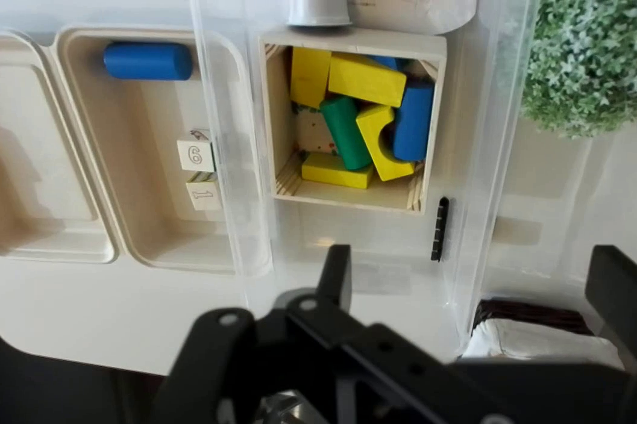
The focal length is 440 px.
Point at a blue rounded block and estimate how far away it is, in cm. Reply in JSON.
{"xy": [413, 120], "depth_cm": 35.7}
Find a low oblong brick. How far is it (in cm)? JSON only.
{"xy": [335, 170], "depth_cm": 39.0}
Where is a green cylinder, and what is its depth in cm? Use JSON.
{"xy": [346, 132], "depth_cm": 36.8}
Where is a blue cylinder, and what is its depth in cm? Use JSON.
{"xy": [148, 61], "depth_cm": 36.3}
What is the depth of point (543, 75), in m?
0.27
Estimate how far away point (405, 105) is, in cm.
35.1
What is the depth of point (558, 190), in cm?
42.4
